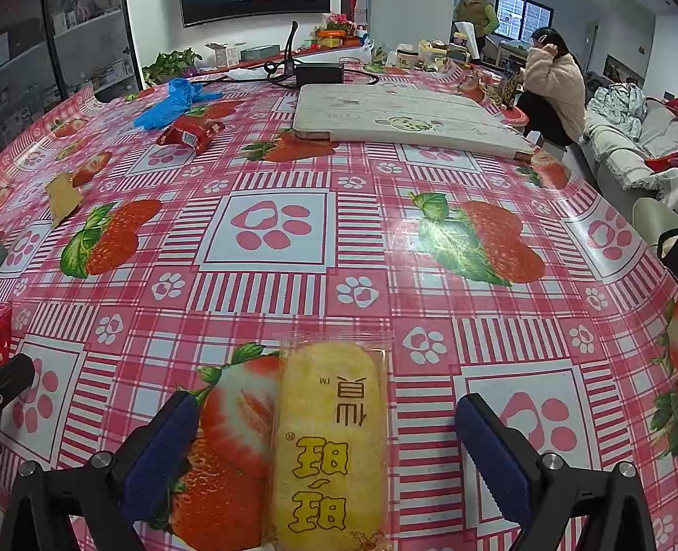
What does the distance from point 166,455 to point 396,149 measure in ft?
0.868

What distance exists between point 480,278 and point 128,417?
18.5 centimetres

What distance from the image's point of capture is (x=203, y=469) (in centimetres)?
8.9

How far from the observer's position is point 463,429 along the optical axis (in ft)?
0.311

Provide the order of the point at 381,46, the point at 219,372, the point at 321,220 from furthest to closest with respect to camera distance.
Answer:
1. the point at 381,46
2. the point at 321,220
3. the point at 219,372

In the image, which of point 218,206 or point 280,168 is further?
point 280,168

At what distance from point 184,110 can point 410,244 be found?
368 mm

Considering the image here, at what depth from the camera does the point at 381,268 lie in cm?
15.6

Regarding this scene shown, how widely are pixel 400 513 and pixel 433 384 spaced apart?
54mm

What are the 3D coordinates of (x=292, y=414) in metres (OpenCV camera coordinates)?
(-0.015, 0.046, 0.094)

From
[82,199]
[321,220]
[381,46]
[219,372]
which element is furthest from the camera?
[381,46]

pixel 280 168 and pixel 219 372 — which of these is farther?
pixel 280 168

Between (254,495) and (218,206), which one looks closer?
(254,495)

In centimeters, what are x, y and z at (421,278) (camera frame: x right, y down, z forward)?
(4.2, 0.1, 15.3)

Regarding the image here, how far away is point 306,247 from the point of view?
0.536 ft

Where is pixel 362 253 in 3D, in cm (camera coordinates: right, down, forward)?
(1.3, -1.1, 16.2)

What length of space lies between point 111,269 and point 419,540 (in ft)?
0.691

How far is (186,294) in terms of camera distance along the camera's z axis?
0.141m

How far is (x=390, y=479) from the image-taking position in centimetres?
9.1

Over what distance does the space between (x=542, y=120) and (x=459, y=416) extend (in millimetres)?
1925

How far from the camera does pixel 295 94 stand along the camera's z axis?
14.40 inches

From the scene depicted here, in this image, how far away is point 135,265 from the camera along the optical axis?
0.154 metres

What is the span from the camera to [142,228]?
0.175 m
